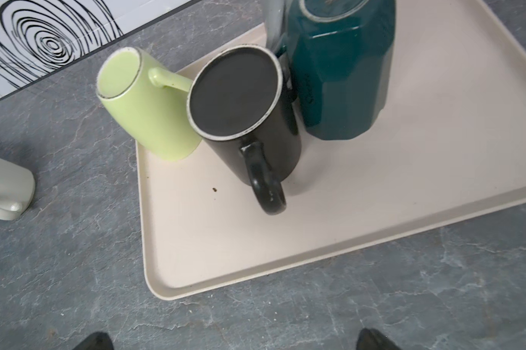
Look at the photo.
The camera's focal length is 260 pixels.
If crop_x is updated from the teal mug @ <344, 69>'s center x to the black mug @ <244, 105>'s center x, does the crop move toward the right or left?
Left
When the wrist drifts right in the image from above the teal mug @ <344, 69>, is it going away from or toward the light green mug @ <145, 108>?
Away from
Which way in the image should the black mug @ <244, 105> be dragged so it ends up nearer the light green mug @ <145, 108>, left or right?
Left
